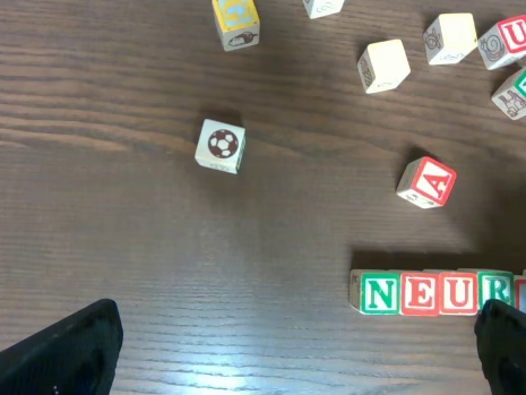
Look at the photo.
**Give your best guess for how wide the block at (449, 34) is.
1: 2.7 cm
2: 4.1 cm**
2

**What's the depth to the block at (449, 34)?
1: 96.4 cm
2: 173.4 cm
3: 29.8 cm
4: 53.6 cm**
3

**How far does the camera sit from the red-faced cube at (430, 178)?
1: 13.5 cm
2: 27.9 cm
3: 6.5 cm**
2

